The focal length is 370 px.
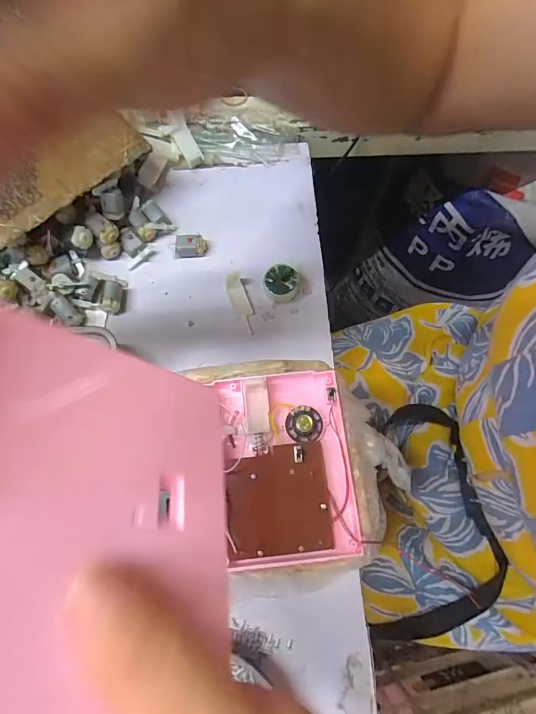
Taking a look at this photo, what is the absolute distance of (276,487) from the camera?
0.27 metres

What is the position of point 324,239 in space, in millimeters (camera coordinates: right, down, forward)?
(129, -268, 854)

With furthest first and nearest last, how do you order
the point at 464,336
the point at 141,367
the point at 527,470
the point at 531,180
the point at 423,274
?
the point at 423,274 > the point at 531,180 > the point at 464,336 > the point at 527,470 > the point at 141,367

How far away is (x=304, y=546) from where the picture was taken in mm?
261

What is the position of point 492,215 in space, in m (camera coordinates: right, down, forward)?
(0.332, -0.208, 0.553)

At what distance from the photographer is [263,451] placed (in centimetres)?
27.9

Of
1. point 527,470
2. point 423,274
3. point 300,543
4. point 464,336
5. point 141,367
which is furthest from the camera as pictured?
point 423,274

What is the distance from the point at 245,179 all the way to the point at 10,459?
0.37 metres

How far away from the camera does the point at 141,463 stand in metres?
0.13

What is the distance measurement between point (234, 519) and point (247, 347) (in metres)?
0.15

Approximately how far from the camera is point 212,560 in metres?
0.13

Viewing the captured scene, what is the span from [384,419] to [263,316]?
0.17 meters

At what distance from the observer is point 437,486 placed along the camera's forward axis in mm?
342

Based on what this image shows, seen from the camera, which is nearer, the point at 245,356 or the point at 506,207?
the point at 245,356

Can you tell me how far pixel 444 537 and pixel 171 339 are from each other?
1.006 feet

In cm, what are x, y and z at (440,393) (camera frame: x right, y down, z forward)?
(16.5, 3.4, 35.8)

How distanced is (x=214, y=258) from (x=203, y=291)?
0.123 ft

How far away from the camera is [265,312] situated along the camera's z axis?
1.165 ft

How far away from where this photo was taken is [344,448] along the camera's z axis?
0.915ft

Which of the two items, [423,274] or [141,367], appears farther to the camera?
[423,274]

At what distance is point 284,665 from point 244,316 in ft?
0.90

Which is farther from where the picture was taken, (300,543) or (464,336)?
(464,336)

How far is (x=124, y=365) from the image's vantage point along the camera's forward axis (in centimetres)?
14.4
